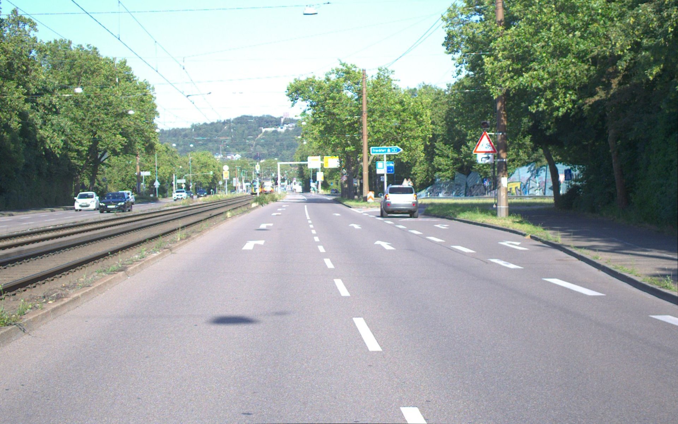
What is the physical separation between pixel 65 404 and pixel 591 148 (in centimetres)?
6003

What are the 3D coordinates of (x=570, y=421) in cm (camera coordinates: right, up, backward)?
(151, -137, -782)

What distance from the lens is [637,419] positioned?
25.5 ft

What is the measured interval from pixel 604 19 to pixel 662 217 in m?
9.08

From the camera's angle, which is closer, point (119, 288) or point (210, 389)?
point (210, 389)

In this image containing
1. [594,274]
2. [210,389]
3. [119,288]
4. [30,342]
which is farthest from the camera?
[594,274]

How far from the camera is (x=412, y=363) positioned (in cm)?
1028

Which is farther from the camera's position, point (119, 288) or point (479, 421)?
point (119, 288)

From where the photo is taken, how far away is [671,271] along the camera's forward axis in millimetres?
19831

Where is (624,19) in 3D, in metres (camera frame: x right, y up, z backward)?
(11.12, 7.21, -46.72)

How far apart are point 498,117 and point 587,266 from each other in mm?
44801

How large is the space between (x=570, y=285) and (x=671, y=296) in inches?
80.5

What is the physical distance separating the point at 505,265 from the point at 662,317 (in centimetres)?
906

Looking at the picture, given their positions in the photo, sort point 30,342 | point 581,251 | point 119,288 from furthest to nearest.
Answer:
point 581,251
point 119,288
point 30,342

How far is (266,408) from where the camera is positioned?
816 centimetres

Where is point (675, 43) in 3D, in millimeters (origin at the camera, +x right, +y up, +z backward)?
(9929, 4786, -35484)

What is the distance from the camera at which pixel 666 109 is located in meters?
40.9

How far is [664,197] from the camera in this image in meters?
38.7

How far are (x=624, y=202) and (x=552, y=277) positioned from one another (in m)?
33.3

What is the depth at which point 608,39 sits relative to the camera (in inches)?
1829

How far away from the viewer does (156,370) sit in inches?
390

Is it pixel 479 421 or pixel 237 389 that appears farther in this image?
pixel 237 389

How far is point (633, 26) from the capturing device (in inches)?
1722
